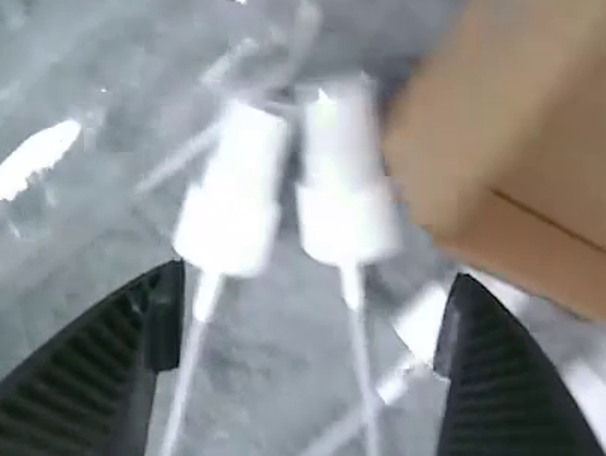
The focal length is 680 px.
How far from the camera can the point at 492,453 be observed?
0.089 metres

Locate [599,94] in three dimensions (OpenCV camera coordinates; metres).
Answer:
(0.070, -0.032, 0.166)

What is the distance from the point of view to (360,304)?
0.619 feet

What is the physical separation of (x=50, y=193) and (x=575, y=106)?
0.431 ft

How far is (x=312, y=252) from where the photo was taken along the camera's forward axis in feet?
0.575

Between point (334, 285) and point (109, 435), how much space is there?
101mm

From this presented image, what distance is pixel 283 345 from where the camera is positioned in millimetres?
194

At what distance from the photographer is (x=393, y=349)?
19.6 cm

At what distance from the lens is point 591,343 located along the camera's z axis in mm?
194

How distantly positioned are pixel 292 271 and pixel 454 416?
92 millimetres

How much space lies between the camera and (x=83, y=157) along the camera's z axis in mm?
166

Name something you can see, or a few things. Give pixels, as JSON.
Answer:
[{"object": "brown cardboard box", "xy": [579, 71]}]

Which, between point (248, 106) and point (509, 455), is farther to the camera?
point (248, 106)

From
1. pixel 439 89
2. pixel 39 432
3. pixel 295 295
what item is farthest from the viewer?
pixel 295 295

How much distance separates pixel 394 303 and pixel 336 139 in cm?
5.2

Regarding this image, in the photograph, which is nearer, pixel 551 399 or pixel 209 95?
pixel 551 399

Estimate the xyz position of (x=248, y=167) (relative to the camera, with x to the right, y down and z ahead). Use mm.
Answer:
(-13, -14, 162)

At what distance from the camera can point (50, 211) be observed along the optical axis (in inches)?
6.78
